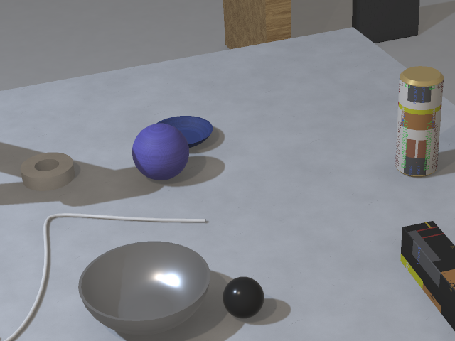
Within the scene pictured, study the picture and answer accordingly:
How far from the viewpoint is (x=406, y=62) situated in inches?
123.72

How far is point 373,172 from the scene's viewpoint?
120.9cm

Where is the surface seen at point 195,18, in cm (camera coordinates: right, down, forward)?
(-12.1, -58.4, 359.8)

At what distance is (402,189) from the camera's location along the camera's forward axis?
3.842 ft

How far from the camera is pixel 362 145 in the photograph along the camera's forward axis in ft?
4.173

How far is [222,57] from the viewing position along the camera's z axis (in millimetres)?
1554

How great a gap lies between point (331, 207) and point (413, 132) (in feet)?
0.454

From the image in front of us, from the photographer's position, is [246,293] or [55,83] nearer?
[246,293]

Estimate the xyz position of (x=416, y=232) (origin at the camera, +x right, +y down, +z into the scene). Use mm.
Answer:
(203, 67, 1006)

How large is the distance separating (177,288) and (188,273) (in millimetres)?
21

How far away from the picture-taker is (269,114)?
53.79 inches

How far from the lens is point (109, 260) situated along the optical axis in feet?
3.306

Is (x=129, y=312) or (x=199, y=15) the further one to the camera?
(x=199, y=15)

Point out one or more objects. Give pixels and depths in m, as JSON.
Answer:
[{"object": "ball", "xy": [160, 151], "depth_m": 1.172}]

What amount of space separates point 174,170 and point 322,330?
0.334 m

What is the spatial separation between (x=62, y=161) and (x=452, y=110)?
0.557 m

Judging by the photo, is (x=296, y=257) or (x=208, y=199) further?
(x=208, y=199)

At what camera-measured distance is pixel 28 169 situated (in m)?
1.223
